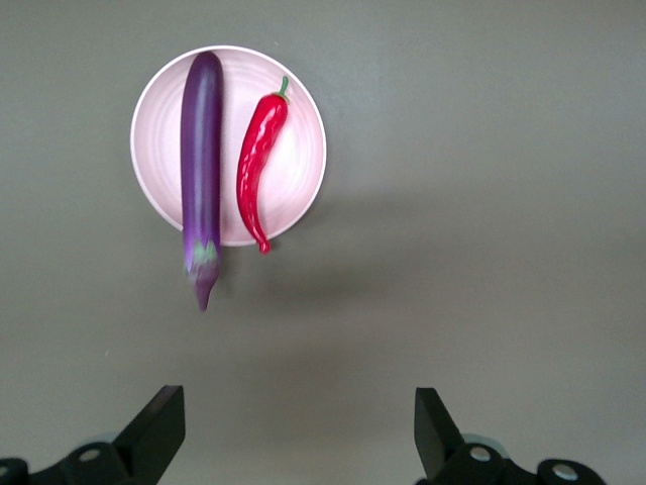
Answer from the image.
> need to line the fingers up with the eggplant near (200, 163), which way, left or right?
Left
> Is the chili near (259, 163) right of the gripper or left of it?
Left
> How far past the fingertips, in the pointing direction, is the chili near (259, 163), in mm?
254mm
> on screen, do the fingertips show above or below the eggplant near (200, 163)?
Below
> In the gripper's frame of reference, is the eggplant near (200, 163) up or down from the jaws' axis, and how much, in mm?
Up by 125mm
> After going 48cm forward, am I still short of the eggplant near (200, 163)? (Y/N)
N
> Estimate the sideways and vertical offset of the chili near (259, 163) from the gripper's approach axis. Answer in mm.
Left by 59mm, up by 127mm
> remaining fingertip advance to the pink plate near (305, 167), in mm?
267mm
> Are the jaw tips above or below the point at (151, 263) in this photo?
Below
